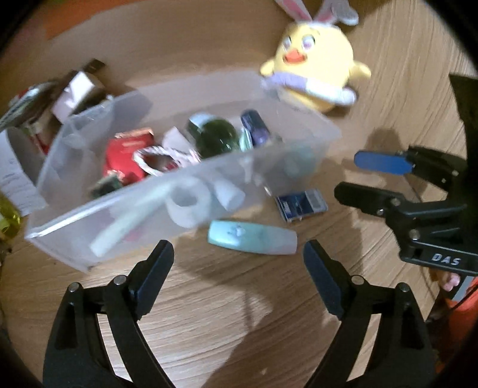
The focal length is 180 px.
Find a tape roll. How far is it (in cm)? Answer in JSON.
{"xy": [188, 202], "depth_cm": 12.0}
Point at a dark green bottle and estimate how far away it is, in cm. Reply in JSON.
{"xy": [214, 135], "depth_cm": 16.3}
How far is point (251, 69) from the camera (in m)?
0.316
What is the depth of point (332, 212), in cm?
17.5
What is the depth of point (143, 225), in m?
0.116
